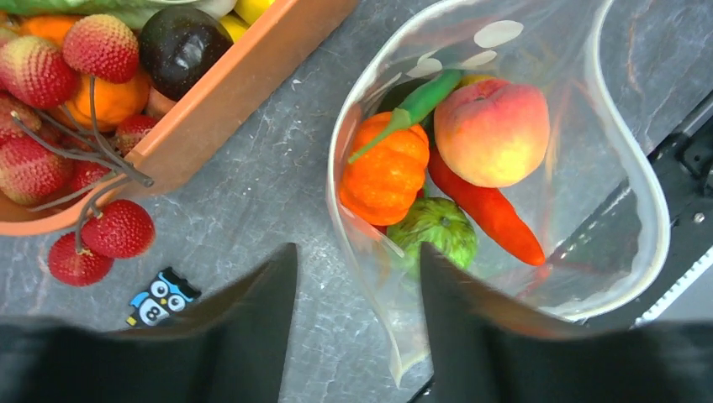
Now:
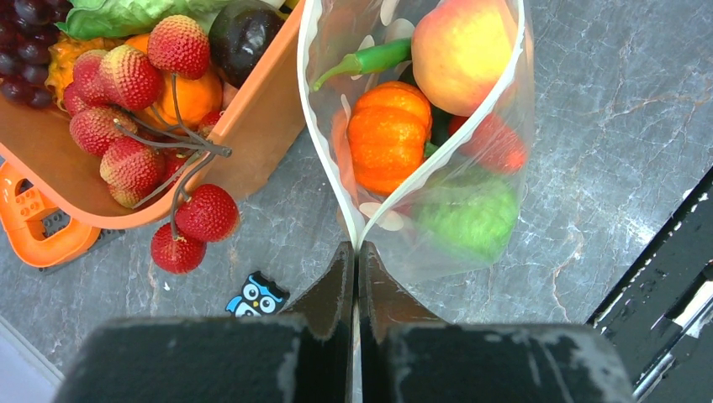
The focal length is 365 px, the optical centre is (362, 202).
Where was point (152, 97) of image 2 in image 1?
[64, 98]
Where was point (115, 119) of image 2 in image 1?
[13, 112]
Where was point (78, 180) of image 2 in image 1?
out of view
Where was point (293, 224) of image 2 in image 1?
[212, 224]
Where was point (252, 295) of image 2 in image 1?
[161, 292]
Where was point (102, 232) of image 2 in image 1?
out of view
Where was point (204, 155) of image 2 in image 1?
[121, 175]
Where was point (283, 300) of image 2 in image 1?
[194, 300]
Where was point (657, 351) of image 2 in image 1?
hidden
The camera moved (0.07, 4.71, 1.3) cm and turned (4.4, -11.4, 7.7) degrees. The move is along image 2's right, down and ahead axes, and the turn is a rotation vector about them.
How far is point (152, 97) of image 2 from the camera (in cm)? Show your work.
Match in image 1: (64, 98)
Lens distortion: small
Without the rotation = (64, 98) rotated by (-4.4, 11.4, -7.7) degrees = (165, 169)
Parallax in y = 169 - 97 = 72 px
Pixels from centre = 169 - 202 = -33 px
Depth = (focal length * move down - pixels from centre * move ahead) / parallax = (365 * 4.71 - (-33) * 1.3) / 72 = (1719.15 - (-42.9)) / 72 = 1762.05 / 72 = 24.5 cm
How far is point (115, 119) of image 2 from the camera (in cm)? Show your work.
Match in image 1: (13, 112)
Lens distortion: small
Without the rotation = (13, 112) rotated by (-4.4, 11.4, -7.7) degrees = (128, 188)
Parallax in y = 188 - 119 = 69 px
Pixels from centre = 188 - 202 = -14 px
Depth = (focal length * move down - pixels from centre * move ahead) / parallax = (365 * 4.71 - (-14) * 1.3) / 69 = (1719.15 - (-18.2)) / 69 = 1737.35 / 69 = 25.2 cm
